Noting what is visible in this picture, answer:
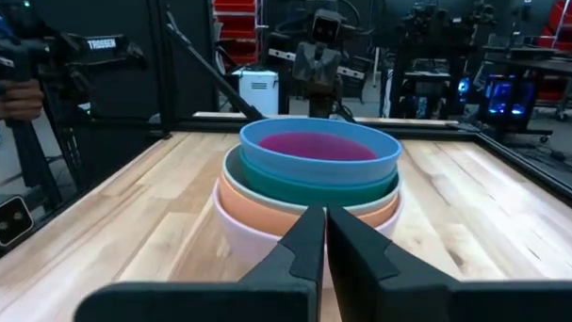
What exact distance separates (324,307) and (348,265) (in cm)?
23.0

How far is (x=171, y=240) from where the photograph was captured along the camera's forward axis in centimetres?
36.6

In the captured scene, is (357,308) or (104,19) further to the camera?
(104,19)

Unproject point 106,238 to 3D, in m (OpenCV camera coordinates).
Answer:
(-0.216, 0.093, 0.369)

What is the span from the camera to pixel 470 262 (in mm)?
334

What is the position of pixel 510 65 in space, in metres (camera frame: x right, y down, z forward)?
(1.997, -0.852, 2.642)

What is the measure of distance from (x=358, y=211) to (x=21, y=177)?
9.948 ft

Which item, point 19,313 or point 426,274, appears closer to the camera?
point 426,274

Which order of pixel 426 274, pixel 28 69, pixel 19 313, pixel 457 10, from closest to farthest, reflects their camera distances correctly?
pixel 426 274 → pixel 19 313 → pixel 28 69 → pixel 457 10

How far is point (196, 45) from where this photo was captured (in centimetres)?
161.6

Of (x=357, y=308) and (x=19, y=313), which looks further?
(x=19, y=313)

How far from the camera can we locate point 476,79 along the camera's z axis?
139.24 inches

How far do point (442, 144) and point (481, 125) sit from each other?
3253 millimetres

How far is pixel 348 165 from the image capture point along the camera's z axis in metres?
0.226

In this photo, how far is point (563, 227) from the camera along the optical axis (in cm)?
39.6

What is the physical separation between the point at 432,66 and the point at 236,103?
7.624 feet

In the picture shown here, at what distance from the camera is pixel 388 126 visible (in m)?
0.766

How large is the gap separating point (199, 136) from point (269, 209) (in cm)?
52.7

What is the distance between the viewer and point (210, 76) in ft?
2.249

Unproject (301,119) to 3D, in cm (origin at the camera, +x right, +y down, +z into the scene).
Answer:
(1.8, -4.8, 35.4)

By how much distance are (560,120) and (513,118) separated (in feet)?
4.467

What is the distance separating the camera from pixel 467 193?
48.1 cm

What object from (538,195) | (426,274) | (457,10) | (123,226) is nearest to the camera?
(426,274)
